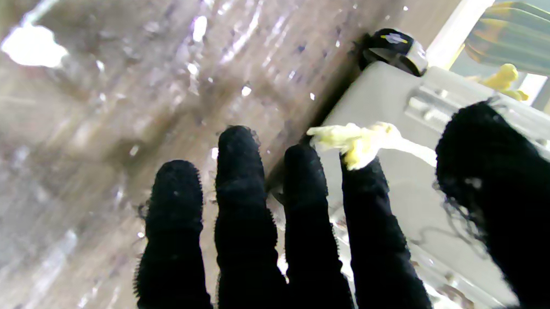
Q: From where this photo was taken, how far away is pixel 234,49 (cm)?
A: 14.6 cm
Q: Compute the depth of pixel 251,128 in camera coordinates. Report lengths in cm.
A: 19.6 cm
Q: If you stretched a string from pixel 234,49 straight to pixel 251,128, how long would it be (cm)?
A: 6.0 cm
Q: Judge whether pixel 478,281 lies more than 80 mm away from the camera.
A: yes
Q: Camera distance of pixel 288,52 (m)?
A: 0.182 m
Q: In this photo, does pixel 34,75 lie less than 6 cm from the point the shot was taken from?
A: no
